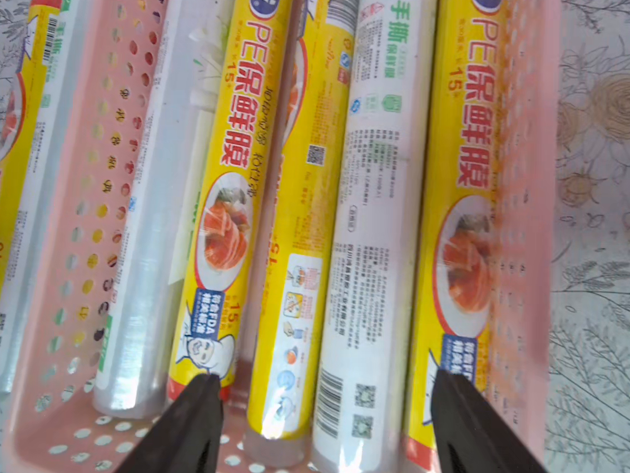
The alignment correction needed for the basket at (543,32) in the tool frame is 4 inches right and 3 inches up.
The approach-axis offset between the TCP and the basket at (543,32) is 4 inches.
